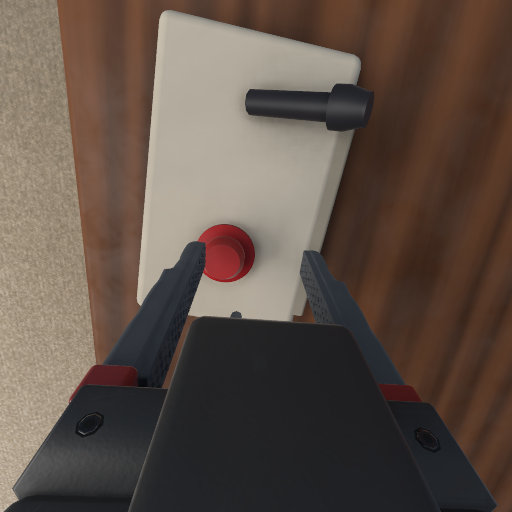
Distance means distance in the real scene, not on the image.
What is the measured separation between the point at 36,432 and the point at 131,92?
1817 millimetres

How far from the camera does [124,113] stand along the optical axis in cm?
22.5

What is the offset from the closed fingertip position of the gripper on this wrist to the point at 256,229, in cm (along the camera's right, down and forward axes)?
(0.2, -2.2, 4.0)

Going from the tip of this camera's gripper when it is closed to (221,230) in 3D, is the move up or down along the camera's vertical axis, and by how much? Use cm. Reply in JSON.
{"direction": "up", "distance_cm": 2.1}

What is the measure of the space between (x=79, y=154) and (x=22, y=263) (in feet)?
3.833

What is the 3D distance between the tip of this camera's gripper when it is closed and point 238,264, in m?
0.027

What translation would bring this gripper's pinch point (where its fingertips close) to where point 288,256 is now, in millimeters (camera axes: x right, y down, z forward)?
(28, -1, 46)

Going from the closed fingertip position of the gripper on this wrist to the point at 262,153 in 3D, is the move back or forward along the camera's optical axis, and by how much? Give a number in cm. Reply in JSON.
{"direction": "forward", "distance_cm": 2.4}

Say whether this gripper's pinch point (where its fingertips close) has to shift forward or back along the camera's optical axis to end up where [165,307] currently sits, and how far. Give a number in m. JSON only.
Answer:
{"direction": "back", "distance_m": 0.068}

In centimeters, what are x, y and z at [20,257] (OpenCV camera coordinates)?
(-95.6, 0.6, 107.1)

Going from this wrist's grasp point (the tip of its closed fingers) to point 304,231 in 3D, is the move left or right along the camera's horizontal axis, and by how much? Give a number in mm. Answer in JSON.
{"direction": "right", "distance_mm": 40}

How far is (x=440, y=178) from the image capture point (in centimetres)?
24.1

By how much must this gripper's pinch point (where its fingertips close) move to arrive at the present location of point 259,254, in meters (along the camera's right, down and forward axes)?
(0.004, -0.002, 0.046)

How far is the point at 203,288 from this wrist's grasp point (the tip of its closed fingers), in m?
0.074

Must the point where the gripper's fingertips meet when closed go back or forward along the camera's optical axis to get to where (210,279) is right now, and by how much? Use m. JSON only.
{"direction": "forward", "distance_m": 0.052}

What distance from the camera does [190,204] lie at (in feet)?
0.665

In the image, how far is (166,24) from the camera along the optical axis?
0.559 ft

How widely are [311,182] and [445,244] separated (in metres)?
0.162

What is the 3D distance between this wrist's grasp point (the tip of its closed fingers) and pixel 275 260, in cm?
5.0

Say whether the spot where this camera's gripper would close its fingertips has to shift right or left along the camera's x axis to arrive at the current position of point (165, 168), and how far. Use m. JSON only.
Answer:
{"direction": "left", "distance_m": 0.066}
